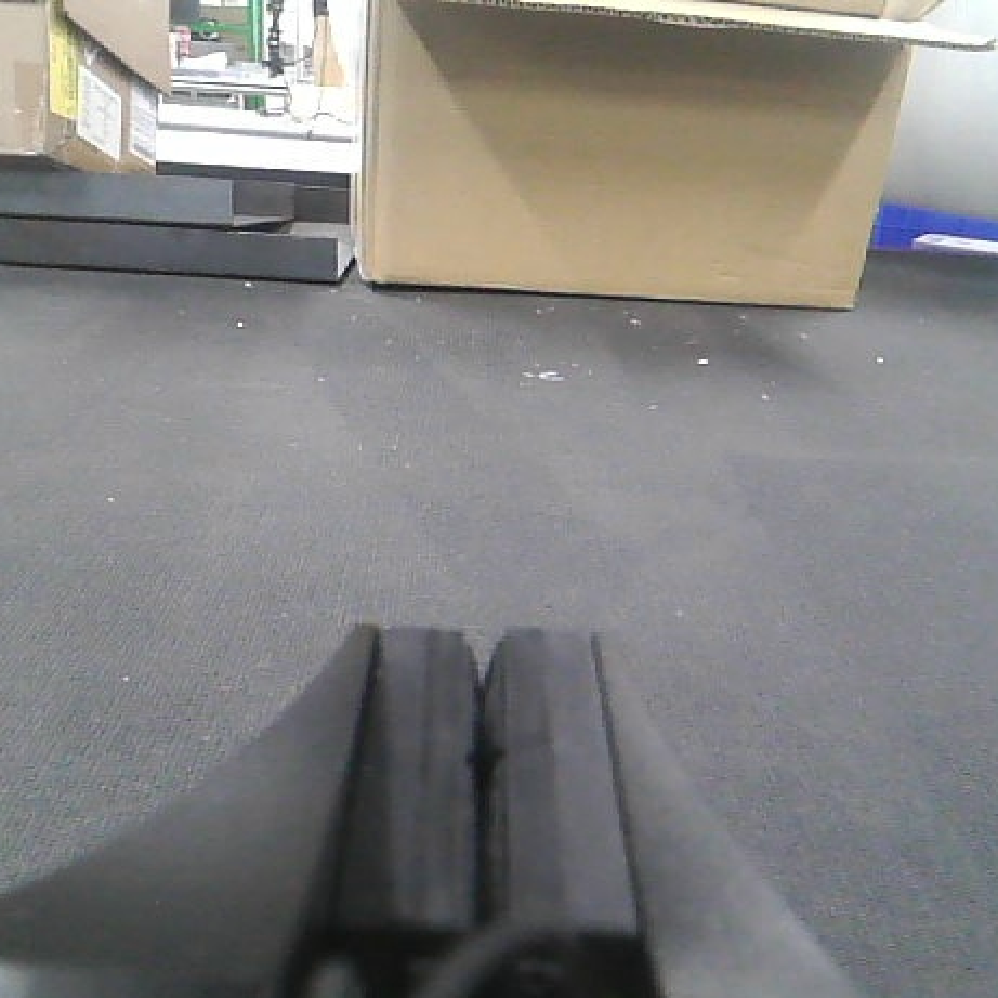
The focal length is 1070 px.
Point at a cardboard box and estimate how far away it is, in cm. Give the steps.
Position in the image: (665, 150)
Opposite edges: (364, 131), (887, 160)
Span in pixels = sqrt((887 - 364)^2 + (160 - 131)^2) = 524 px
Real span ≈ 44.9 cm
Distance = focal length * real span / span in pixels = 1070 * 44.9 / 524 = 91.7 cm
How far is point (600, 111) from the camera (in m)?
0.88
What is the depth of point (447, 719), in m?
0.10
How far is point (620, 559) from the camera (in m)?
0.47
